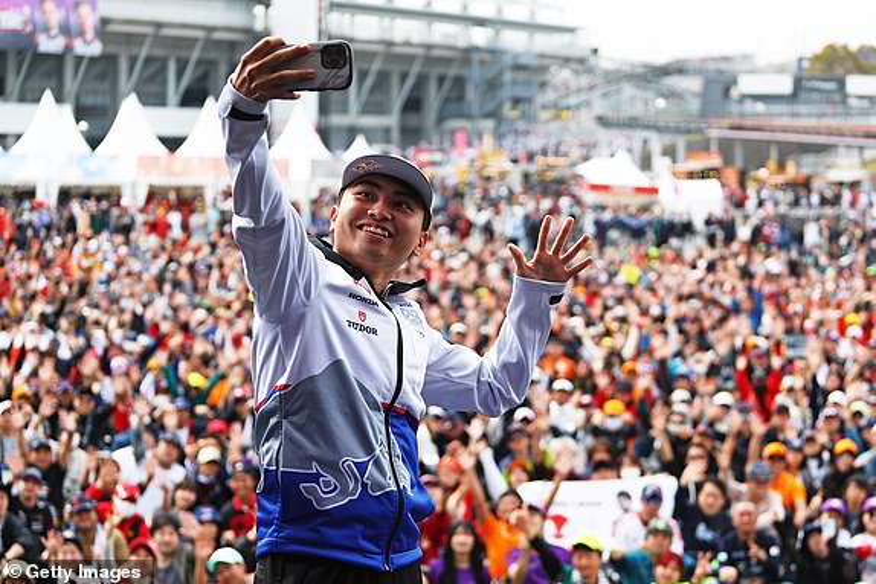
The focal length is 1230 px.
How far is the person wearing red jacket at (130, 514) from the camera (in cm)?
667.6
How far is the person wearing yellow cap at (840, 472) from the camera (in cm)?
783.6
